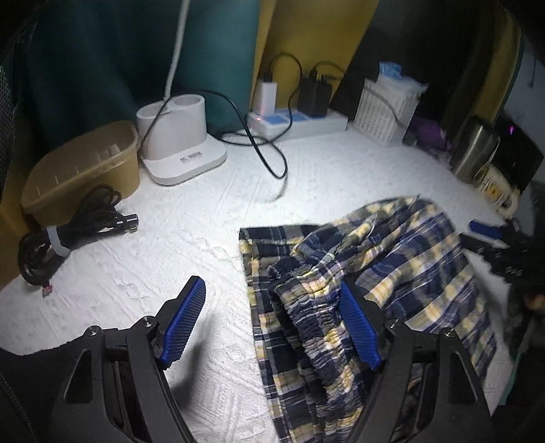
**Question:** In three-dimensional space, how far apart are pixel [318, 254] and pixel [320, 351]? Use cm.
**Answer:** 5.6 cm

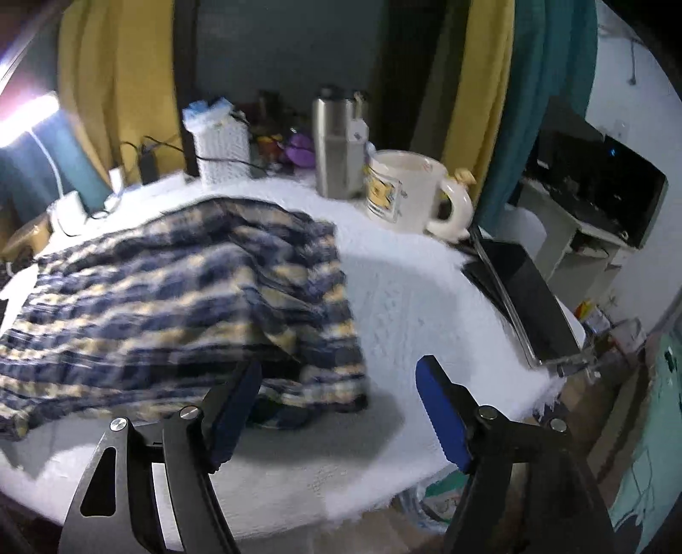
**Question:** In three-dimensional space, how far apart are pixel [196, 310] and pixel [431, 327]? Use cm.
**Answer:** 18.6 cm

